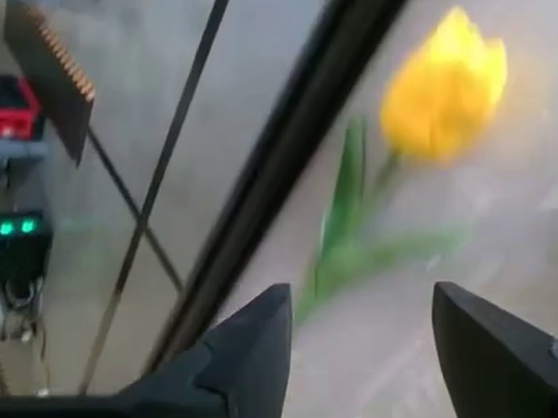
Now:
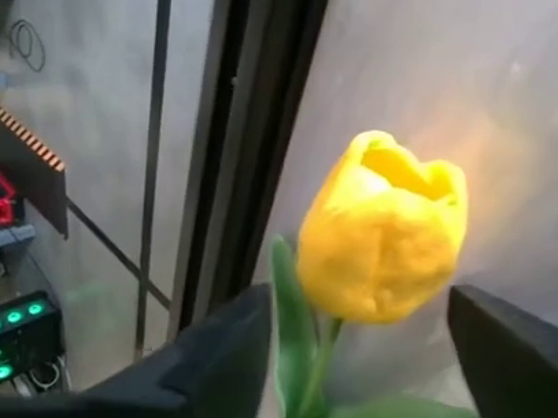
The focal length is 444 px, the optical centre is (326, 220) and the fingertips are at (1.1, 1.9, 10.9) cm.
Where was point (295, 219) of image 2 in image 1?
[381, 92]
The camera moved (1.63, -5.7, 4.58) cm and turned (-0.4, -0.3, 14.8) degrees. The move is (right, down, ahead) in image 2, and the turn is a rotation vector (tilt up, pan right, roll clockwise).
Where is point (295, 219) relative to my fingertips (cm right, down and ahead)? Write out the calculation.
Match in image 1: (381, 92)
Lens distortion: small
Corrected for the turn = (381, 92) rotated by (0.4, 0.3, -14.8) degrees = (348, 78)
Parallax in y = 78 - 219 = -141 px
Pixels from centre = 78 - 220 = -142 px
Depth = (focal length · move down - pixels from centre · move ahead) / parallax = (444 · (-5.7) - (-142) · 4.58) / (-141) = (-2530.8 - (-650.36)) / (-141) = -1880.44 / (-141) = 13.3 cm
Right of the camera = (x - centre x) · depth / focal length = (295 - 326) · 13.3 / 444 = -0.9 cm
Down from the camera = (y - centre y) · depth / focal length = (219 - 220) · 13.3 / 444 = 0.0 cm
From the fingertips = (right, down, depth) - fingertips = (-0.9, 0.0, 13.3) - (1.1, 1.9, 10.9) = (-2.0, -1.9, 2.4) cm
Would closing now pinch that exact spot? no
